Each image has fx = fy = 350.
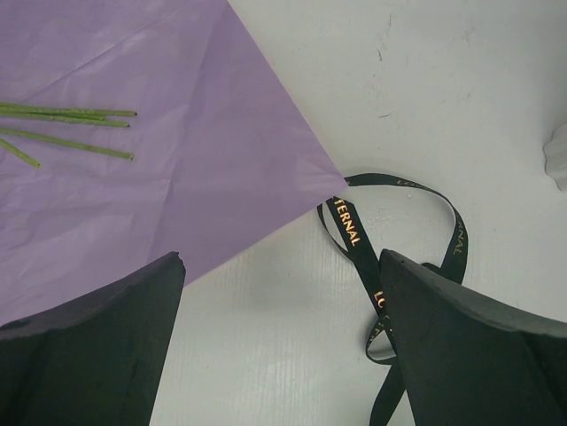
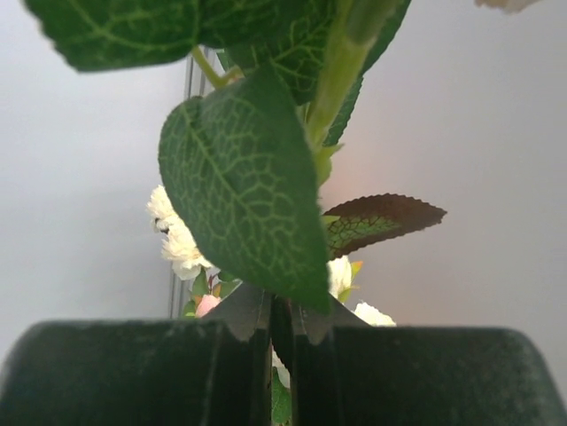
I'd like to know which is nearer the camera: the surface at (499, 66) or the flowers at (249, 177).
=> The flowers at (249, 177).
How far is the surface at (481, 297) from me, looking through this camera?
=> 15.0 inches.
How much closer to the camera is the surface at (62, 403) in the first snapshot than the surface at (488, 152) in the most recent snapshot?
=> 11.5 inches.
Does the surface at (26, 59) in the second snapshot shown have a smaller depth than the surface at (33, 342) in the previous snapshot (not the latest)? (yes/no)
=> No.
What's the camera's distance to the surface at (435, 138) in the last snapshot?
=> 15.8 inches.
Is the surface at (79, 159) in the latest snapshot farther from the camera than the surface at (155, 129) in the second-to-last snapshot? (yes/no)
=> Yes.
